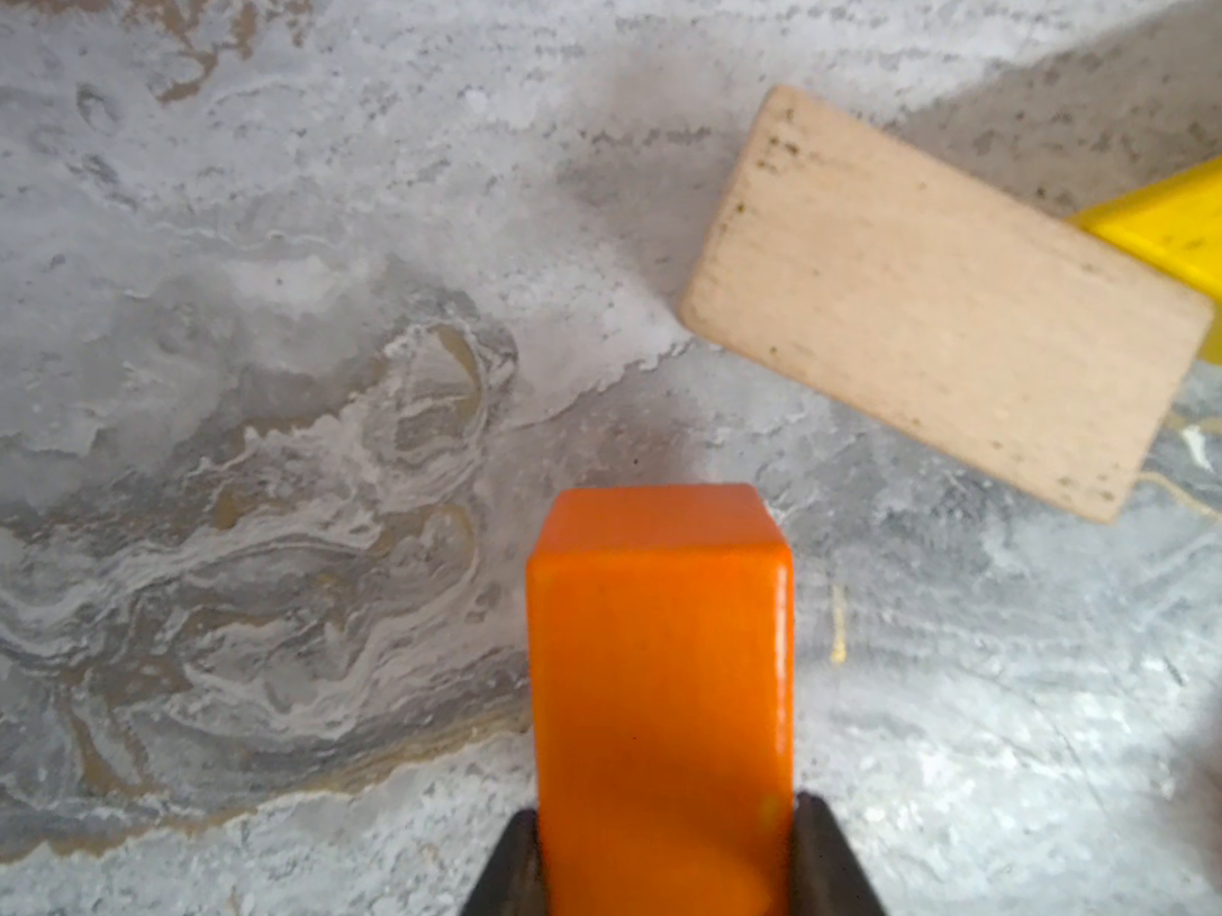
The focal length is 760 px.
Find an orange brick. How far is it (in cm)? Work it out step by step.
Location: (659, 569)
Edges: (538, 773), (791, 769)
Size in pixels = sqrt((791 - 538)^2 + (773 - 769)^2) = 253 px
Physical size: about 2.8 cm
Depth = focal length * physical size / size in pixels = 760 * 2.8 / 253 = 8.4 cm
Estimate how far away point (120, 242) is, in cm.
11.6
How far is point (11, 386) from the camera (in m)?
0.119
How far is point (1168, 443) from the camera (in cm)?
11.9
